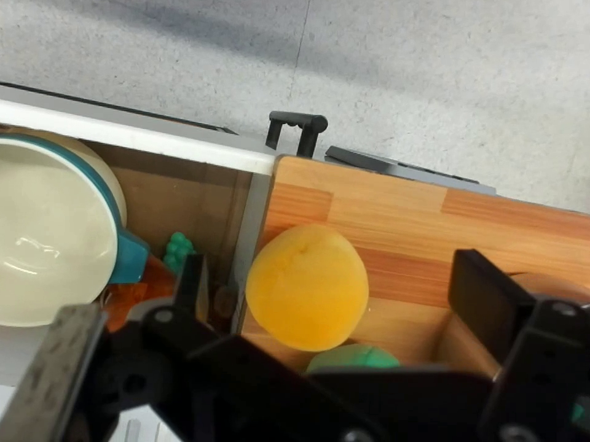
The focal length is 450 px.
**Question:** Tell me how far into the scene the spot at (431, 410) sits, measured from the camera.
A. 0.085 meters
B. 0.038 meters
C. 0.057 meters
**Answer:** A

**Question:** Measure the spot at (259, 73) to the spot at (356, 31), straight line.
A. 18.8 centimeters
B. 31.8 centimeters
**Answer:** A

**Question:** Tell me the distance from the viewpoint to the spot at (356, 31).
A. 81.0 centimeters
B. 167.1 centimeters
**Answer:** A

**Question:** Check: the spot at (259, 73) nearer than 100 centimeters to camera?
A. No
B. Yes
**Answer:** B

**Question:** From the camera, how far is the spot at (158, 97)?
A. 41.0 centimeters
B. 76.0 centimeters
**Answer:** B

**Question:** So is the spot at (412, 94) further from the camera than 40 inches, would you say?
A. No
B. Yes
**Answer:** A

